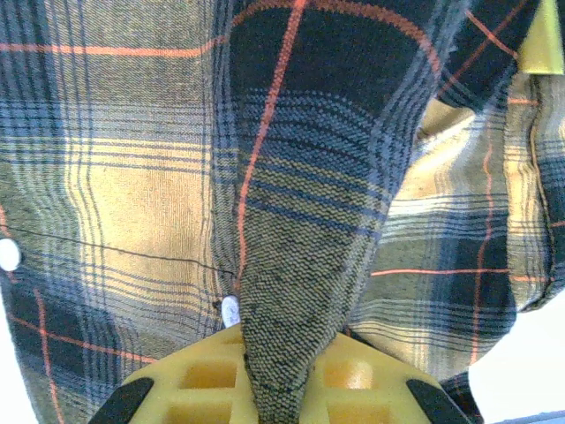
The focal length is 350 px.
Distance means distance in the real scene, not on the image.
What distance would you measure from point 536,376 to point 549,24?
229 mm

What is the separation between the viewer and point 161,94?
146 mm

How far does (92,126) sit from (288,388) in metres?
0.14

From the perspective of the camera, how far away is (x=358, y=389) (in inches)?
2.38

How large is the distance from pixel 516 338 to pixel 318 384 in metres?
0.24

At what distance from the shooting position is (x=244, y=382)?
0.06 meters

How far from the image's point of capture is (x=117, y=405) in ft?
0.18

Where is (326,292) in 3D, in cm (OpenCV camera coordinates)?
(0.9, 1.4, 6.0)

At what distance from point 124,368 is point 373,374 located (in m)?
0.15

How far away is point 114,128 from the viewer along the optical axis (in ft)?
0.49

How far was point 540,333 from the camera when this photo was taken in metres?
0.23

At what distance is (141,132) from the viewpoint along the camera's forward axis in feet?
0.50

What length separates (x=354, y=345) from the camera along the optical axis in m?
0.08

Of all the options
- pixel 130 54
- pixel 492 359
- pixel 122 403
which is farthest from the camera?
pixel 492 359

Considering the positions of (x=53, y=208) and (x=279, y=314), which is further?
(x=53, y=208)

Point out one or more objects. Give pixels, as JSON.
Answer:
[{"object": "small white button", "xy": [229, 309]}]

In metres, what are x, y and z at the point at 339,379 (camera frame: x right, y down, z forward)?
(0.013, 0.034, 0.071)
